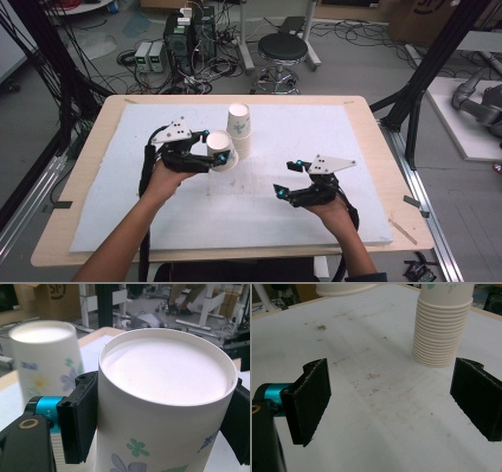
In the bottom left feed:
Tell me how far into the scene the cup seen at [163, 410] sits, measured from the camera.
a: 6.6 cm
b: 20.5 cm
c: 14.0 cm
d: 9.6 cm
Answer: a
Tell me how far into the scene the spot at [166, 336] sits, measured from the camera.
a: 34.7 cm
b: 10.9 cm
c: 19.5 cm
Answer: b
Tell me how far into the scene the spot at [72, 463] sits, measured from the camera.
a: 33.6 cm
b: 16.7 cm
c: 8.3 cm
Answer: c
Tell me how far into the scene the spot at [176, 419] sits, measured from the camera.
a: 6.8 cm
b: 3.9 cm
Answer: a
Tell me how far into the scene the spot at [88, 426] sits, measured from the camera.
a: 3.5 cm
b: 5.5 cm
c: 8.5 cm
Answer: c
